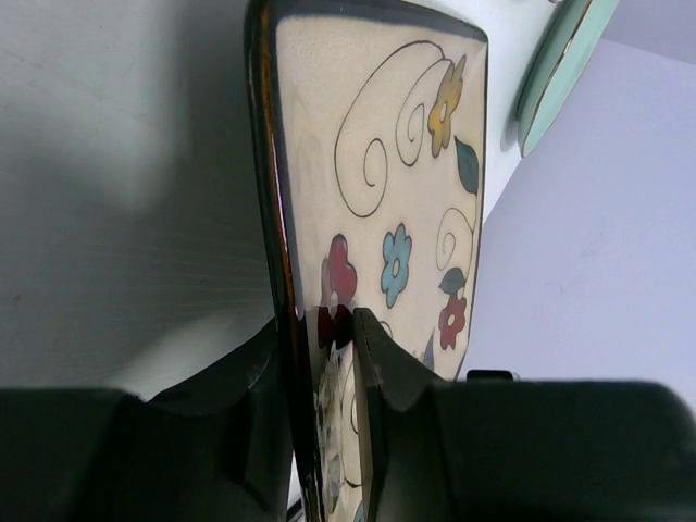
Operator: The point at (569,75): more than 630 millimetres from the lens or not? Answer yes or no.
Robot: no
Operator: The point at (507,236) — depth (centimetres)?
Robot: Estimated at 65.9 centimetres.
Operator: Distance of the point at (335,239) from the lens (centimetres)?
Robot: Approximately 12.3 centimetres.
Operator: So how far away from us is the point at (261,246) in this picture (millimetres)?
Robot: 157 millimetres, roughly.
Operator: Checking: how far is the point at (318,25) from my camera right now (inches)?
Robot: Its depth is about 4.0 inches.
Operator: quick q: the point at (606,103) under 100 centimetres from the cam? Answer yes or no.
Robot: yes
